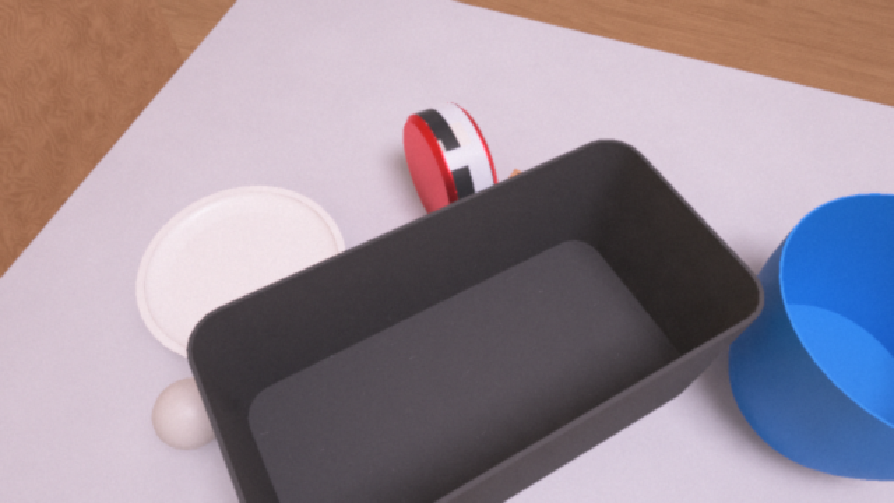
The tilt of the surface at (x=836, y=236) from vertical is 4°.
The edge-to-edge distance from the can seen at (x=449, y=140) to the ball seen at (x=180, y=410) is 0.170 meters.
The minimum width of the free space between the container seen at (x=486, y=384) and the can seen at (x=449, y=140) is 0.022 meters.
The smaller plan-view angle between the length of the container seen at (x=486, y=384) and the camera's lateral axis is 29°.
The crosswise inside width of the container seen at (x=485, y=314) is 0.124 meters.
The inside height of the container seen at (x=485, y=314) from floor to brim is 0.103 meters.
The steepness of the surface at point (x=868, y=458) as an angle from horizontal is 86°.
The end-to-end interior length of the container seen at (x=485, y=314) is 0.255 meters.
